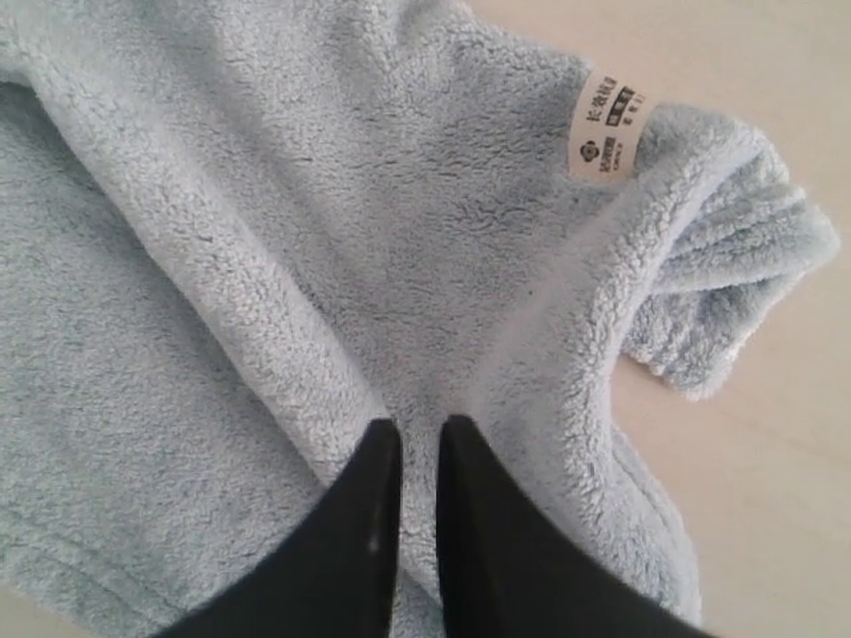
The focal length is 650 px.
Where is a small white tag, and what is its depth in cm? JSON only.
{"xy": [609, 116], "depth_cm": 19.7}
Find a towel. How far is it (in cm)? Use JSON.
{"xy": [297, 219], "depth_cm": 22.1}
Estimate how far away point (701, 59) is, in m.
0.22
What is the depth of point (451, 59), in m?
0.22
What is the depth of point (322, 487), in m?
0.22
